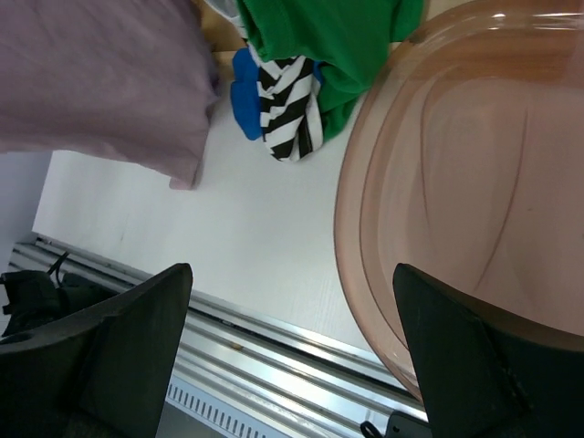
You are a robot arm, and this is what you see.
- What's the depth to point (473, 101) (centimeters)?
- Looks like 37.4 centimeters.
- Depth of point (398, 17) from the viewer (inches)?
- It's 14.8 inches away.
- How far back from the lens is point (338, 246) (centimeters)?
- Approximately 31.8 centimeters.
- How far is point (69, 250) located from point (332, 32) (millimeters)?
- 653 millimeters
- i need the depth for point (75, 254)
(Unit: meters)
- Somewhere near 0.676 meters.
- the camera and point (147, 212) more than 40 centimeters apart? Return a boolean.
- true
